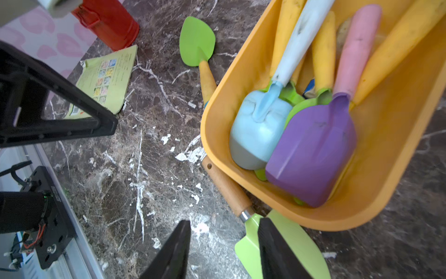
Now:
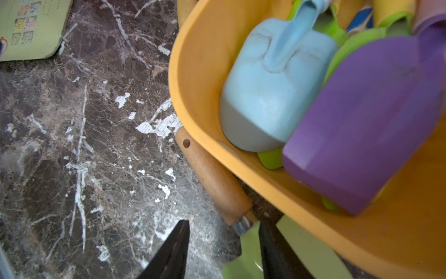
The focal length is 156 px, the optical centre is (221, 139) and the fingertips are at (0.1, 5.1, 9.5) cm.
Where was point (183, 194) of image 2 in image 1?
[207, 200]
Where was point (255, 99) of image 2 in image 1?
[249, 137]
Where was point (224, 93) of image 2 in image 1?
[231, 134]
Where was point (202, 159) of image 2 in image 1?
[219, 175]
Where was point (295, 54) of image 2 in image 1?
[269, 112]
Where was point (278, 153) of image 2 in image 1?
[264, 169]
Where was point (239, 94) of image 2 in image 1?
[240, 134]
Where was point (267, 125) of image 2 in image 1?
[258, 153]
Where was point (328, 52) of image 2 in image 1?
[286, 111]
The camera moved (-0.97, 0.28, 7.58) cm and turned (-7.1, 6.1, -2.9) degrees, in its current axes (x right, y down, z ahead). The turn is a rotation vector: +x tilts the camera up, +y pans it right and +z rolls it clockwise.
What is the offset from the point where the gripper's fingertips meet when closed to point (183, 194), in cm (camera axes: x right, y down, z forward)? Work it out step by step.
Same point in image 1: (207, 200)
Lens distortion: small, but non-square pixels can throw off triangulation
Estimated depth ≈ 14.0 cm
Right of the camera ≈ -3.4 cm
Down from the camera ≈ 4.5 cm
Offset = (right, down, depth) − fingertips = (-3.4, 4.5, 14.0) − (0.1, 5.1, 9.5) = (-3.5, -0.6, 4.5) cm
Between the fingers? no
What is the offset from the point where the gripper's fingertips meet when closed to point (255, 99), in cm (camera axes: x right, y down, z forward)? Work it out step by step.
Same point in image 1: (249, 137)
Lens distortion: small
Without the rotation = (249, 137) rotated by (7.1, -6.1, 2.9) degrees = (233, 119)
Disparity in x = 233 − 255 = -22 px
Pixels from centre = 233 − 221 = 12 px
Depth = (focal length × move right − pixels from centre × move ahead) ÷ disparity = (156 × (-0.97) − 12 × 7.58) ÷ (-22) = (-151.32 − 90.96) ÷ (-22) = -242.28 ÷ (-22) = 11.0 cm
Right of the camera ≈ 2.4 cm
Down from the camera ≈ -2.6 cm
Offset = (right, down, depth) − fingertips = (2.4, -2.6, 11.0) − (0.1, 5.1, 9.5) = (2.3, -7.7, 1.5) cm
Between the fingers? no
